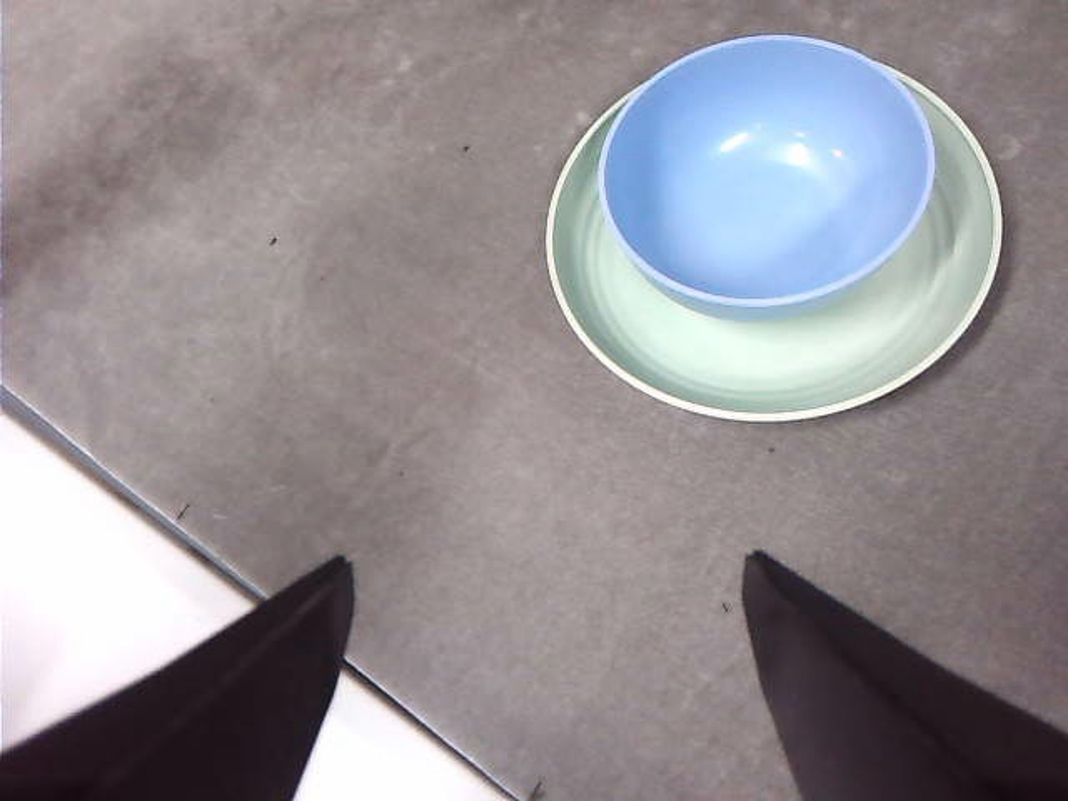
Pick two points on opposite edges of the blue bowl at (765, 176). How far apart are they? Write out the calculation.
True span: about 13.4 cm
Edge pixels: (624, 246), (910, 95)
Span in pixels = sqrt((910 - 624)^2 + (246 - 95)^2) = 323 px
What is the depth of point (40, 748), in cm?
7.1
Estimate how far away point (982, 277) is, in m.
0.320
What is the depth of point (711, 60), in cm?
35.7
